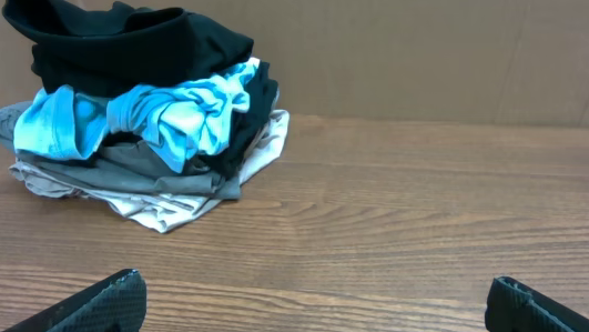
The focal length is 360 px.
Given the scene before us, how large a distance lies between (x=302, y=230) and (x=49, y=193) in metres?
0.281

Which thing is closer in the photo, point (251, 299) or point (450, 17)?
point (251, 299)

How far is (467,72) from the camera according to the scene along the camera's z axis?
0.547m

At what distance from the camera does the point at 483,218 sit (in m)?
0.376

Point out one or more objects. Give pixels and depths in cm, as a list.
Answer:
- black garment (129, 39): 30.8 cm
- blue shirt (173, 118): 35.0 cm

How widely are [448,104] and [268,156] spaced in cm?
31.5

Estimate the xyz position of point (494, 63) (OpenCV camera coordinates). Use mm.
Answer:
(309, -158, 535)

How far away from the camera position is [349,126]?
585 millimetres

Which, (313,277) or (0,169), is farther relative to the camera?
(0,169)

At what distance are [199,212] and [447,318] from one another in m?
0.259

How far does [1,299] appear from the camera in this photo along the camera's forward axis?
310 millimetres

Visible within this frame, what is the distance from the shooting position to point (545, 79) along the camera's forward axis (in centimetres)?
53.8

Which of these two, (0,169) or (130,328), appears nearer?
(130,328)

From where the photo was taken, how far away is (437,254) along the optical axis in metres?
0.334

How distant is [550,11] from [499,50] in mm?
81

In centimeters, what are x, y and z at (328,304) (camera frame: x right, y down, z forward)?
(2.8, 11.2, 29.1)

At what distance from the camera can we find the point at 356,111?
2.001 feet

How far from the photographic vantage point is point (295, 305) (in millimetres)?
291
